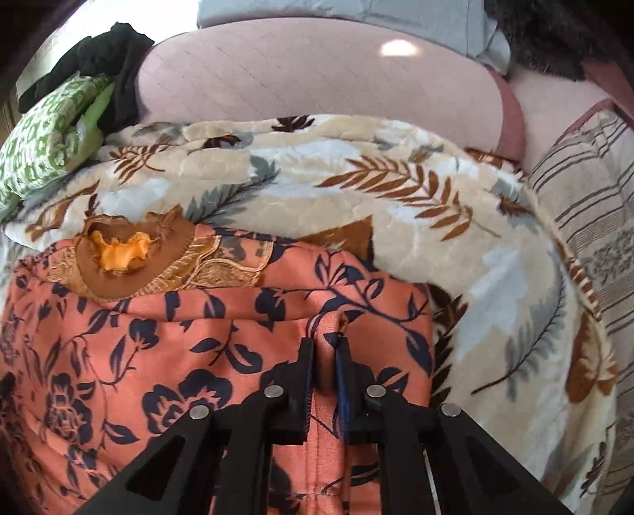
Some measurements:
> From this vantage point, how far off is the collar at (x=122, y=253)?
6.6 inches
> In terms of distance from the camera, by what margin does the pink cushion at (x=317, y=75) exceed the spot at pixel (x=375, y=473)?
5.8 inches
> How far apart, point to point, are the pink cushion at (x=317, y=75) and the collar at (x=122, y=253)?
12.9 inches
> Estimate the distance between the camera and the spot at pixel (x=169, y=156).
9.8 inches
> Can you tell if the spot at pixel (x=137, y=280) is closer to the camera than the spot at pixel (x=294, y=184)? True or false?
True
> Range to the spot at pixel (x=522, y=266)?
8.2 inches
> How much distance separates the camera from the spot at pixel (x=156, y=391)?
4.4 inches
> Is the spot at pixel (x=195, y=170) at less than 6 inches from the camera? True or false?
False
